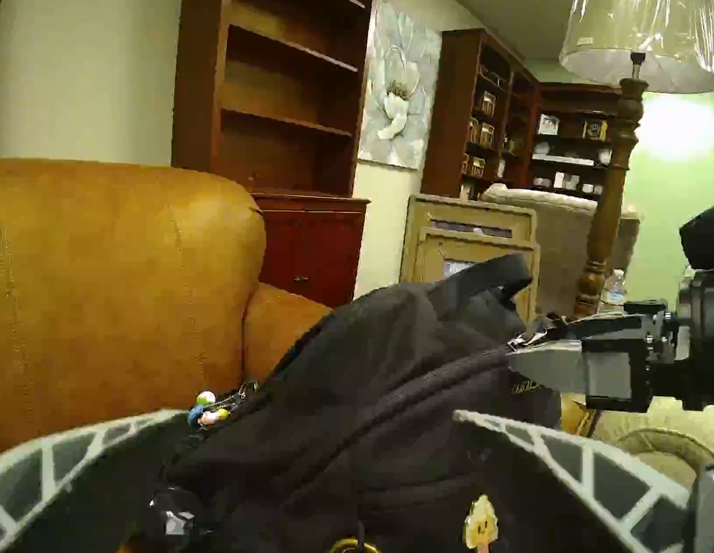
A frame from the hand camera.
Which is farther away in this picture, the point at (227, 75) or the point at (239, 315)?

the point at (227, 75)

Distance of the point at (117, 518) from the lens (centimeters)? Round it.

~8 centimetres

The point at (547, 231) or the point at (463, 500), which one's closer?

the point at (463, 500)

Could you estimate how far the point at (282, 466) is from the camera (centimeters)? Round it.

~26 centimetres

